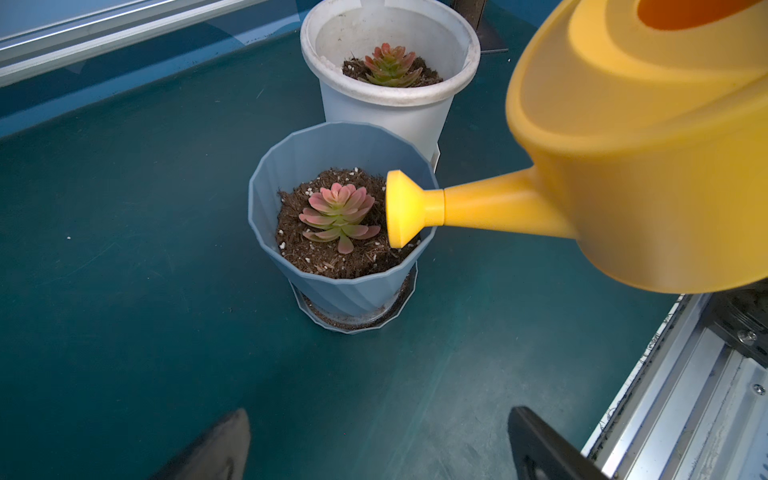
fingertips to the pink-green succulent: 1 inch left, 1 inch up, 6 inches forward
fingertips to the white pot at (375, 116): 0 inches left, 3 inches up, 8 inches forward
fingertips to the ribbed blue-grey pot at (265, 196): 3 inches left, 1 inch up, 6 inches forward
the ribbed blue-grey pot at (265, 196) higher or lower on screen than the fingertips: higher
